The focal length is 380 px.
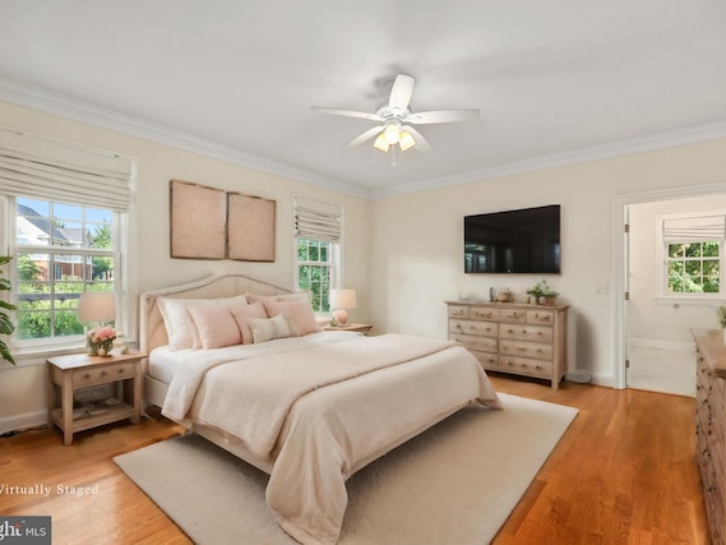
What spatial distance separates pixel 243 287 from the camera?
4384 millimetres

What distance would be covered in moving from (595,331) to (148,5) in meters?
4.81

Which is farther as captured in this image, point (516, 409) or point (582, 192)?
point (582, 192)

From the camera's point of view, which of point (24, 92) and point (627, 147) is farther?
point (627, 147)

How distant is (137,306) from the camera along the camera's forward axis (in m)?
3.66

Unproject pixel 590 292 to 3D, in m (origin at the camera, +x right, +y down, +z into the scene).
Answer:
(2.58, 0.23, 4.28)

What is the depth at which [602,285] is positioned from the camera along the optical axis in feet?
13.7

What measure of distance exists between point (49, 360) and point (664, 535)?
4.14 metres

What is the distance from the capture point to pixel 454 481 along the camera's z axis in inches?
90.0

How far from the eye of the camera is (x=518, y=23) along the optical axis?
215 cm

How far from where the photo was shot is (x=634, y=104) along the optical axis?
312 cm

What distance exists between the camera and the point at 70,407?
2.83m

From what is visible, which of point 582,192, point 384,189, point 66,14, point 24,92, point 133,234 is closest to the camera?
point 66,14

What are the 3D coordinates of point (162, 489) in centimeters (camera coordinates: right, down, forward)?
(-114, 123, 221)

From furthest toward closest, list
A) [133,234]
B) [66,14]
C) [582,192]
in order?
[582,192] → [133,234] → [66,14]

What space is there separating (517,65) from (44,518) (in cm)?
379

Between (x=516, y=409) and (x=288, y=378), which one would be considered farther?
(x=516, y=409)

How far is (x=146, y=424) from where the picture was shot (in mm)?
3202

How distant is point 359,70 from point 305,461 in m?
2.45

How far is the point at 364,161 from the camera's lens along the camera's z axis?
4.76 meters

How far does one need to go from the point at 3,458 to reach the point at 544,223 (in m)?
5.29

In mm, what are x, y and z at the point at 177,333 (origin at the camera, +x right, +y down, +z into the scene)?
(-1624, 539, 3413)

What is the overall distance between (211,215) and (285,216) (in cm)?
103
